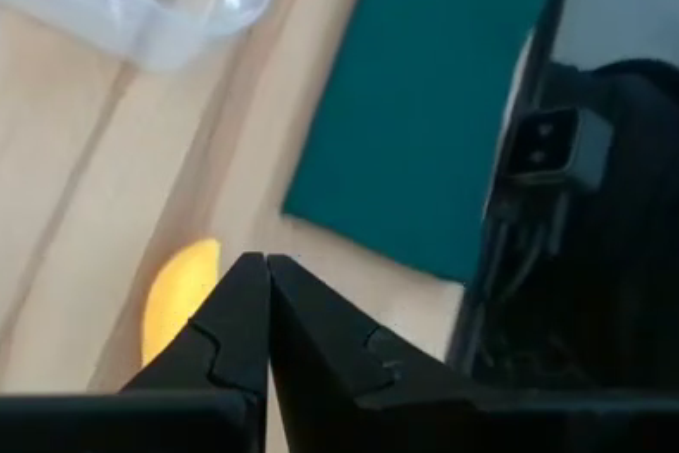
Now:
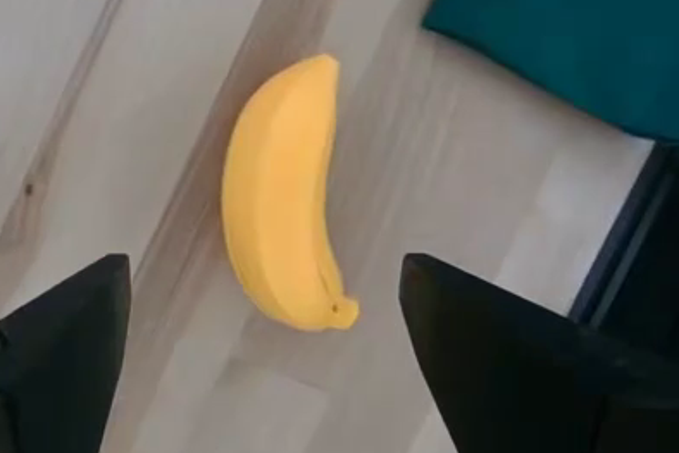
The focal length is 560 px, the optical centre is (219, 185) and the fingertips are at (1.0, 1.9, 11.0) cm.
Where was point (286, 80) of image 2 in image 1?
[184, 258]
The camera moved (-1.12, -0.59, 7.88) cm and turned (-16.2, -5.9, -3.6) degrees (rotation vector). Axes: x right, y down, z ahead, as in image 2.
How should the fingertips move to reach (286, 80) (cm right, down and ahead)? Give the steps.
Match in image 1: (184, 258)
Lens distortion: small
With the camera's turn undone = (184, 258) rotated by (16.2, 5.9, 3.6) degrees = (243, 98)
Disparity in x = 243 - 286 = -43 px
Pixels from centre = 243 - 219 = 24 px
Depth = (focal length × move right - pixels from centre × move ahead) / disparity = (560 × (-1.12) - 24 × 7.88) / (-43) = (-627.2 - 189.12) / (-43) = -816.32 / (-43) = 19.0 cm
Right of the camera = (x - centre x) × depth / focal length = (286 - 219) × 19.0 / 560 = 2.3 cm
Down from the camera = (y - centre y) × depth / focal length = (80 - 185) × 19.0 / 560 = -3.6 cm
Offset = (right, down, depth) - fingertips = (2.3, -3.6, 19.0) - (1.0, 1.9, 11.0) = (1.3, -5.5, 8.0) cm
Between the fingers? no
